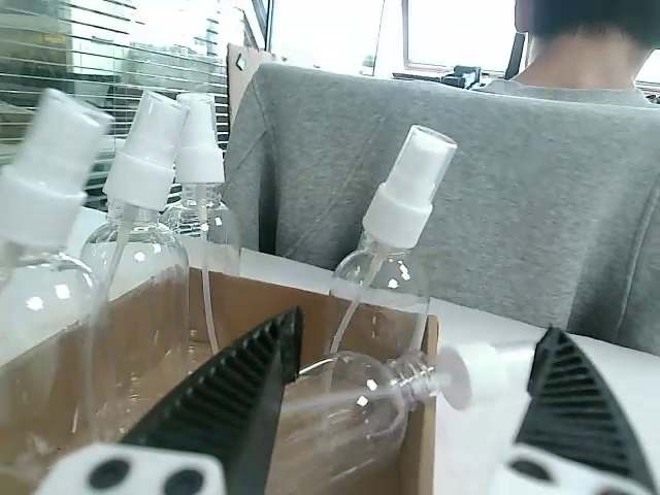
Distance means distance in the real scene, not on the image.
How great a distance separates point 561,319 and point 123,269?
1.019 feet

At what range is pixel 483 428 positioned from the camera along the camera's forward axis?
25.1 centimetres

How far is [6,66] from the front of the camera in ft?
3.23

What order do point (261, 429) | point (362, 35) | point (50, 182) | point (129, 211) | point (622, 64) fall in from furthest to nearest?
point (362, 35), point (622, 64), point (129, 211), point (50, 182), point (261, 429)

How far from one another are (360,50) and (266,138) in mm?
1554

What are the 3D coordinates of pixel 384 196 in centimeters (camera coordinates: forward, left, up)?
(17.6, -1.7, 2.0)

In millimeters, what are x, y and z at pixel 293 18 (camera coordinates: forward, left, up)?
(1751, 175, 862)

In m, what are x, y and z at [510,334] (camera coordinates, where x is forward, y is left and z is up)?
(0.346, -0.127, -0.064)

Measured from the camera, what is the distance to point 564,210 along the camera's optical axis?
33.5 cm

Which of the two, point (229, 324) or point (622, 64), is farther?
point (622, 64)

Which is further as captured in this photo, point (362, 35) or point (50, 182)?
point (362, 35)

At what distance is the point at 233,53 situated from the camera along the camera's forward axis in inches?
40.77

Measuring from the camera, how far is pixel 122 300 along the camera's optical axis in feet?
0.61

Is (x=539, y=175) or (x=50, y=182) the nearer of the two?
(x=50, y=182)

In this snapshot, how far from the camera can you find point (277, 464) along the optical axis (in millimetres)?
213

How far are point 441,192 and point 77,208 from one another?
28.2 centimetres

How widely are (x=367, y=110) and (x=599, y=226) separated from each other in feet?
0.66

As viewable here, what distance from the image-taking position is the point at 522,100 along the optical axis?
1.105 feet

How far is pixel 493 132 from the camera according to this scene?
343 mm

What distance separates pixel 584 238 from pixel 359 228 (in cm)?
18.3

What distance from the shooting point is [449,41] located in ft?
6.20

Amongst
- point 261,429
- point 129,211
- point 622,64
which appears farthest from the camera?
point 622,64

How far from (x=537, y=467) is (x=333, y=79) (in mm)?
383
